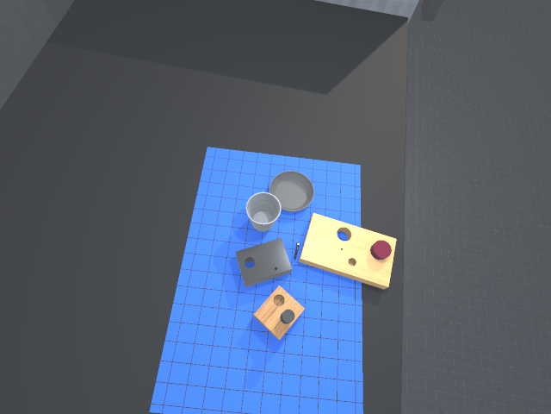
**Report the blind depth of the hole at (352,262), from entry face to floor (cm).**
2.8 centimetres

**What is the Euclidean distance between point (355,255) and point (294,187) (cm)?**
24.4 centimetres

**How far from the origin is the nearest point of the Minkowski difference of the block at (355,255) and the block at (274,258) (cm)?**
2.8 centimetres

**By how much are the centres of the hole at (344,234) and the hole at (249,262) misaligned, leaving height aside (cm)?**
24.6 centimetres

